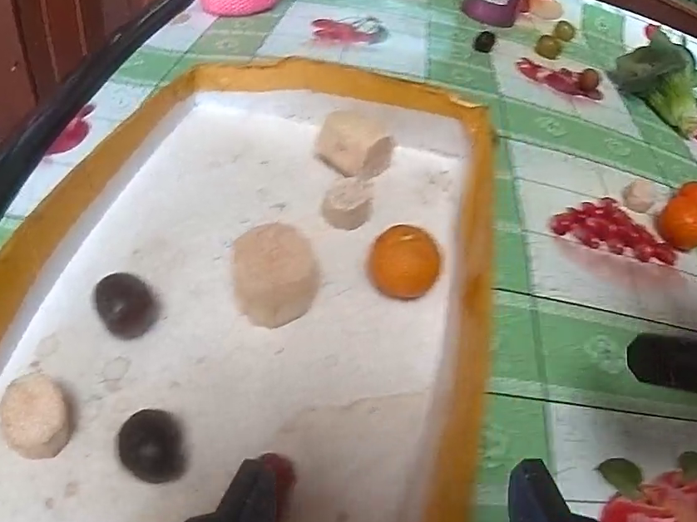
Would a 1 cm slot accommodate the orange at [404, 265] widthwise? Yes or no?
no
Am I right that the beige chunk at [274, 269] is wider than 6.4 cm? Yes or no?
no
